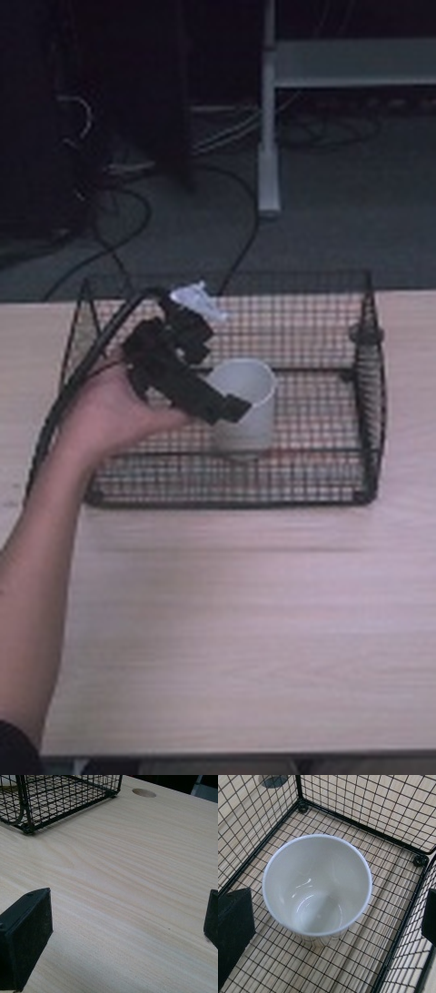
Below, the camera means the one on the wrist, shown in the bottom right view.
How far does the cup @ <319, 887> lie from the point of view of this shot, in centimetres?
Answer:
23.1
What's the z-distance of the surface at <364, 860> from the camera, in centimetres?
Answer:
13.6
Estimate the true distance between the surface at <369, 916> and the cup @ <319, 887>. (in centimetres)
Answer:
6.7
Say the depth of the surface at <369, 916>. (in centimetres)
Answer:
23.2
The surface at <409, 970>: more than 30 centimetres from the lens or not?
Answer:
no
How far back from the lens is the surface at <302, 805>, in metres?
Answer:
0.293
